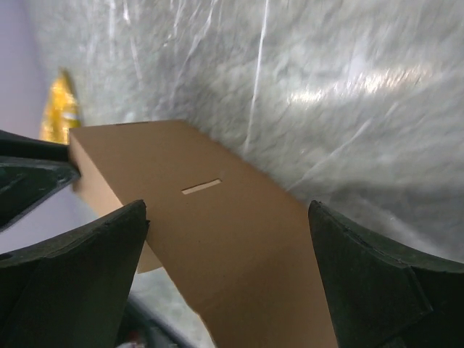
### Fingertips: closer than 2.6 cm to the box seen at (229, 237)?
Yes.

